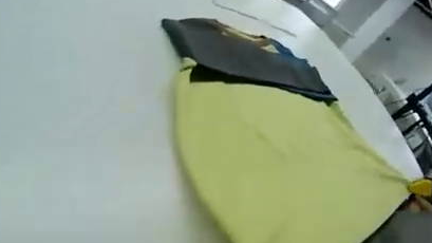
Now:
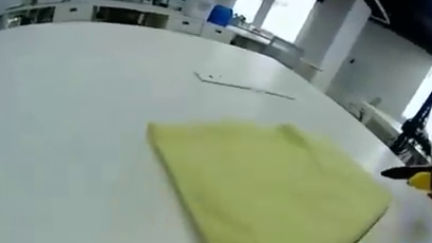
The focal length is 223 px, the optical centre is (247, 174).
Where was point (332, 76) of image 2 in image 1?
[364, 47]
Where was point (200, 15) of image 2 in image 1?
out of view
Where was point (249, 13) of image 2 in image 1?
out of view
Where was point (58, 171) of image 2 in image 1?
[101, 31]
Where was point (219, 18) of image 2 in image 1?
out of view
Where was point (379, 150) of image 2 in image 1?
[371, 102]
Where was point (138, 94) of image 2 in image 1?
[163, 4]
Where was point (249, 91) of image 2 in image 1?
[255, 20]
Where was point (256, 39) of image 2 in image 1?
out of view
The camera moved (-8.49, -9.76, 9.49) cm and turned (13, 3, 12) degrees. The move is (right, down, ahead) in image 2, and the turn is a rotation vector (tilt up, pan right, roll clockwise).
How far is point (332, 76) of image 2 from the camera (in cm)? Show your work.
Match in image 1: (364, 47)
Lens distortion: too large to triangulate
Depth by eye ≈ 423.4 cm
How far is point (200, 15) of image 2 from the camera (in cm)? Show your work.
Match in image 1: out of view, so can't triangulate
Depth by eye ≈ 196.0 cm
